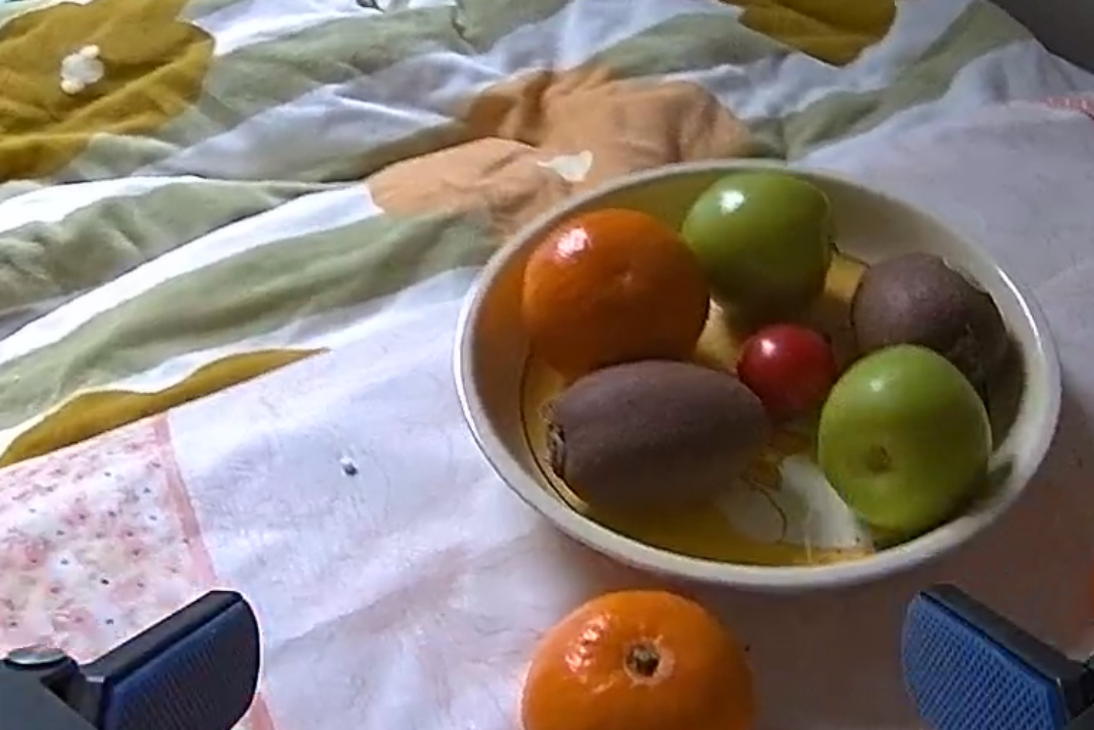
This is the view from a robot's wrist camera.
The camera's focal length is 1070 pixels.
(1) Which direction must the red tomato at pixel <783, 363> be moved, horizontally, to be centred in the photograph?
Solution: left
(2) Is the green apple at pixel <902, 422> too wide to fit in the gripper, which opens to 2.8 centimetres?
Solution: yes
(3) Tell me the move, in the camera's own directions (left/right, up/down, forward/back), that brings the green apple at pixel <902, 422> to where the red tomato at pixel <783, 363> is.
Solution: left: 2.5 centimetres; up: 1.6 centimetres; forward: 5.2 centimetres
